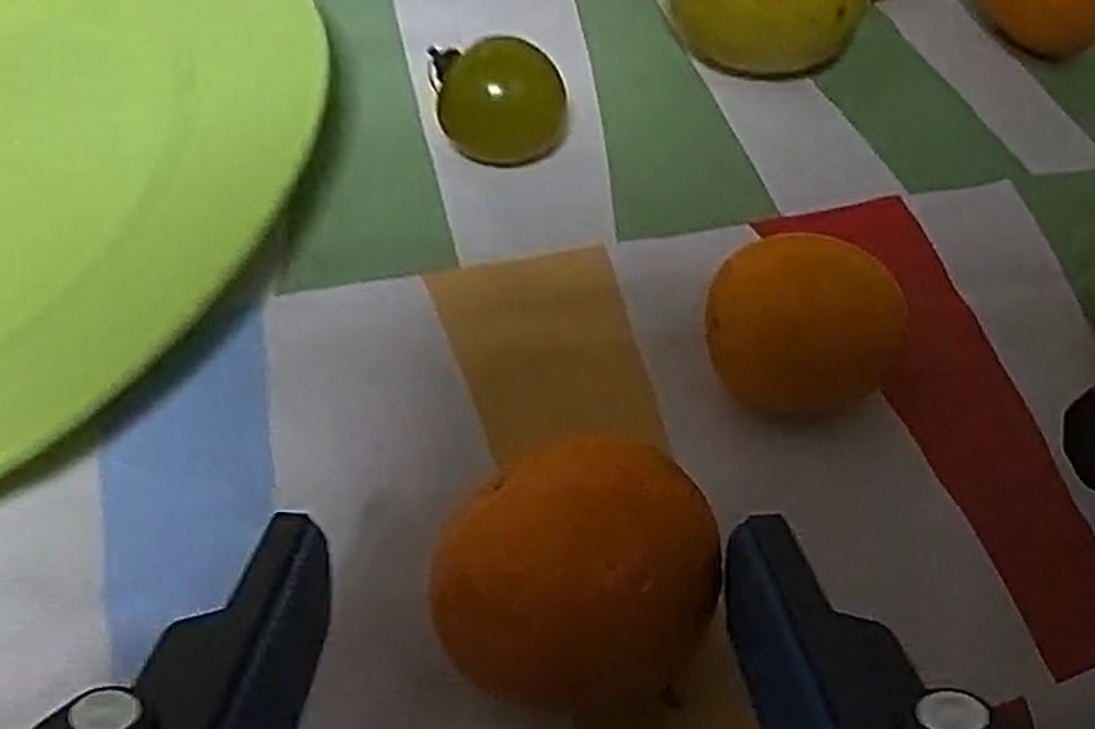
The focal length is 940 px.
> With focus locked on the small green fruit at (503, 100), does the large orange at (577, 573) sit behind the focus or in front of the focus?
In front of the focus
> Does `assert z(the large orange at (577, 573)) >= z(the small green fruit at (503, 100))` pass, with z the distance along the camera's optical axis?
No
